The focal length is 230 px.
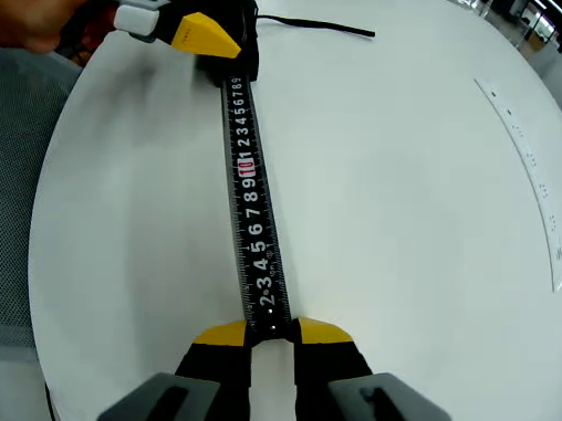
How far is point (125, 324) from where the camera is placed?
122 mm

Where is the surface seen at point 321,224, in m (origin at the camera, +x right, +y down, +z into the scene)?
(0.025, 0.009, 0.143)

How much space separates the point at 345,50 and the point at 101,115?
10.74 inches

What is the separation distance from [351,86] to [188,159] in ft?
0.493

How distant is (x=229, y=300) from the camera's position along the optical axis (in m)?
0.129

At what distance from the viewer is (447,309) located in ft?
0.400

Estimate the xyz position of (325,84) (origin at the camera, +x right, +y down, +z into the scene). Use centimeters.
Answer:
(4.0, -11.0, 18.0)

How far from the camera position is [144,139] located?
0.548 ft

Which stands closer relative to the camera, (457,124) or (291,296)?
(291,296)

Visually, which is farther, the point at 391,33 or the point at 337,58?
the point at 391,33

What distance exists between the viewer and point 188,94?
0.181 metres

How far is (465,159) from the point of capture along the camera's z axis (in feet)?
0.518

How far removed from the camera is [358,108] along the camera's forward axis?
0.562ft

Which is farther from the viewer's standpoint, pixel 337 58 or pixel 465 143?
pixel 337 58

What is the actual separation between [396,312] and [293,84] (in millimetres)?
191

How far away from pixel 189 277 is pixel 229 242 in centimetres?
3.4

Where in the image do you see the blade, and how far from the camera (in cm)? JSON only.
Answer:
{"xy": [249, 203], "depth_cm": 12.5}

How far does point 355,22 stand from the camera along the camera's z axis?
0.734 ft
